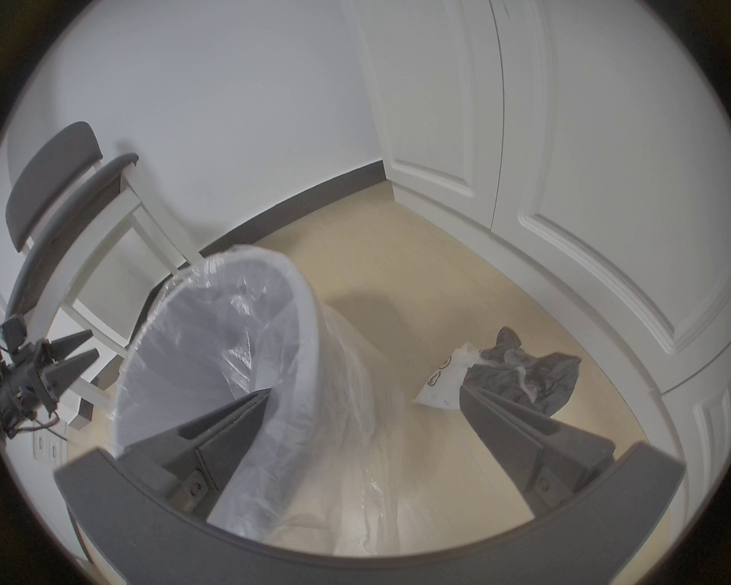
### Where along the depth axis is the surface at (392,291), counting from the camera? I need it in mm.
401 millimetres.

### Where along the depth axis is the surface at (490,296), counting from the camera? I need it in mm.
336 millimetres.

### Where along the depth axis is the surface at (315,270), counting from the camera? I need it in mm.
502 millimetres.

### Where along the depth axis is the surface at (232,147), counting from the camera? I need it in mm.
467 millimetres.

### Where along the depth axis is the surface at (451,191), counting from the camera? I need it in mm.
353 millimetres.

